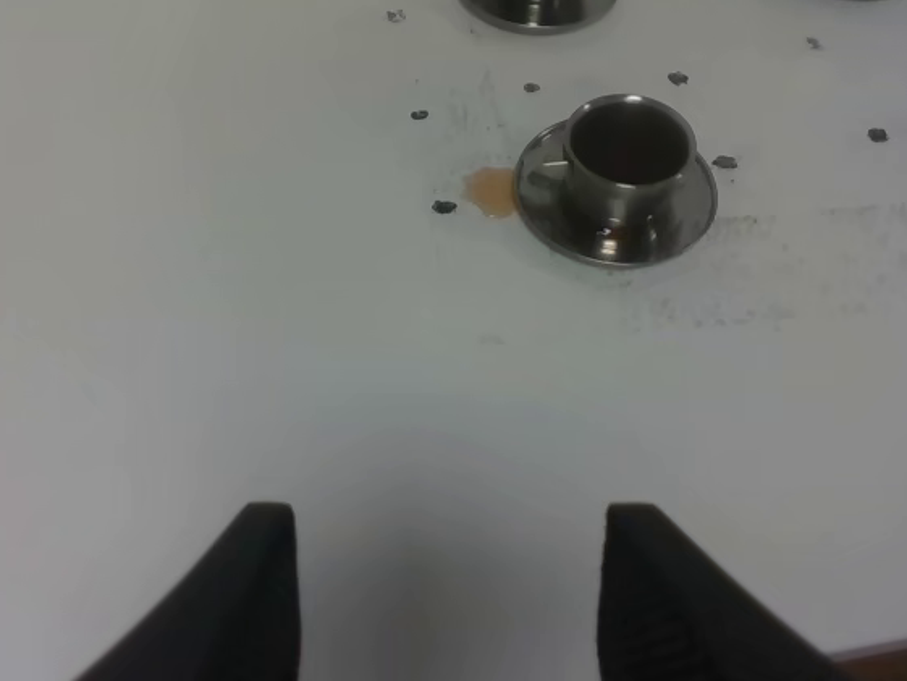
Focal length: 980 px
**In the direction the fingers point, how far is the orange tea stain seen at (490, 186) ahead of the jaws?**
~345 millimetres

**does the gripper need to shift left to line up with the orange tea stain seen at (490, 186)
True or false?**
False

